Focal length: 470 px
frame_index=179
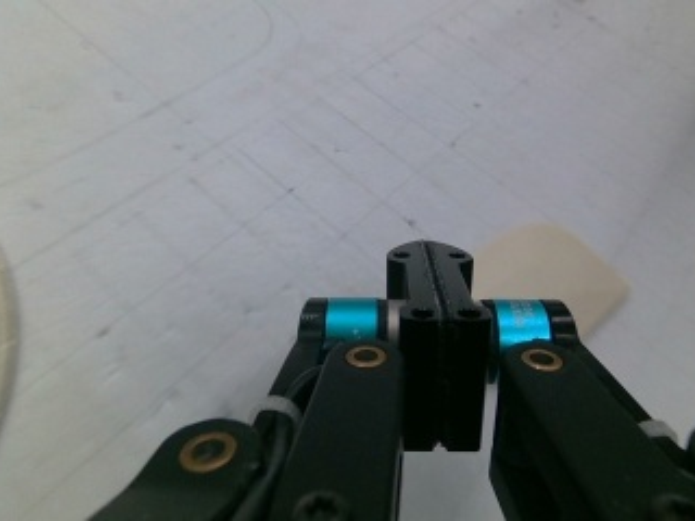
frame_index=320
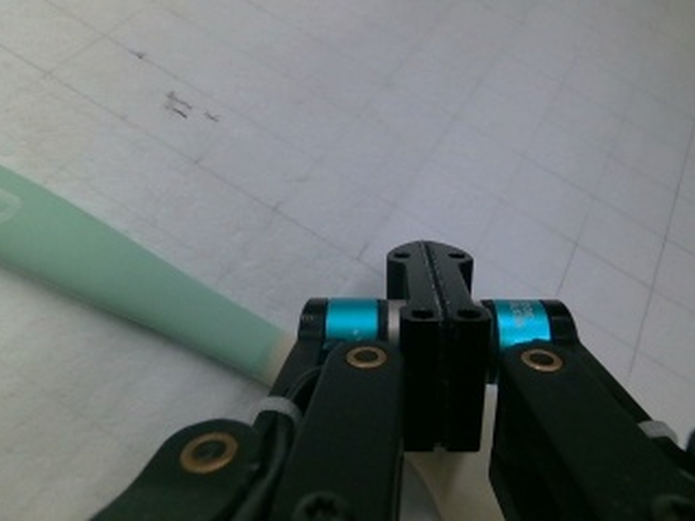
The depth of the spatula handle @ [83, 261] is 10.6 cm.
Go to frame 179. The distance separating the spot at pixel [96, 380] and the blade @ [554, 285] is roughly 13.4 cm.
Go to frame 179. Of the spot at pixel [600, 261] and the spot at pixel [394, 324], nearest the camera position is the spot at pixel [394, 324].
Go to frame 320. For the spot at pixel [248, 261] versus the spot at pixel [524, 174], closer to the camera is the spot at pixel [248, 261].
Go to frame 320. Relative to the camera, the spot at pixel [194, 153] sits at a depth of 12.4 cm.
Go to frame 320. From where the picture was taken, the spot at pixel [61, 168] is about 11.7 cm away.
